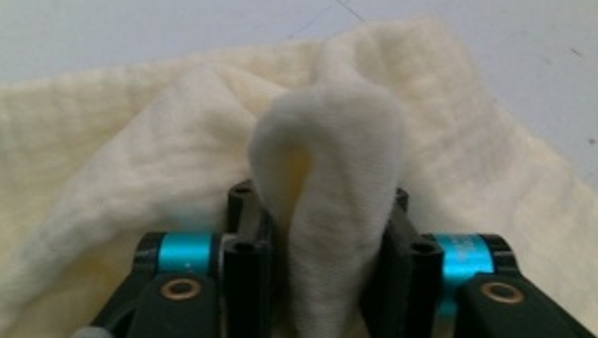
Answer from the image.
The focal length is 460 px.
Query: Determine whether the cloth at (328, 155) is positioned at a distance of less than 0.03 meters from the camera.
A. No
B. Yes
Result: A
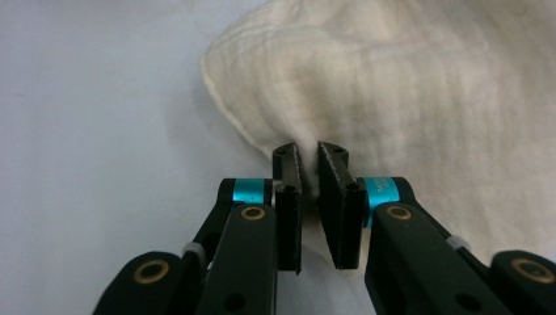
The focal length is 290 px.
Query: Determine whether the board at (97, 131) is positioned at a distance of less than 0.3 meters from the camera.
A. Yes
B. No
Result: A
